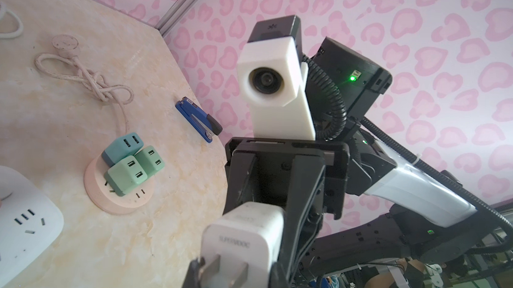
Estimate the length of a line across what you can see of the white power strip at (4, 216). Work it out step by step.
Physical span: about 10.9 cm
Endpoints: (4, 166), (4, 285)
Span in the image = 285 - 166 = 119 px
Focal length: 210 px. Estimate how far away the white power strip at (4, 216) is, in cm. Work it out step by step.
Distance from the camera = focal length * physical span / span in the image = 210 * 10.9 / 119 = 19.2 cm
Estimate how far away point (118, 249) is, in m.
0.302
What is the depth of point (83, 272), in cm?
25.6
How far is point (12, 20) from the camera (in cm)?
32.2
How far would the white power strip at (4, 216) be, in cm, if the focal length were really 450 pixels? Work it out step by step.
Distance from the camera = focal length * physical span / span in the image = 450 * 10.9 / 119 = 41.2 cm
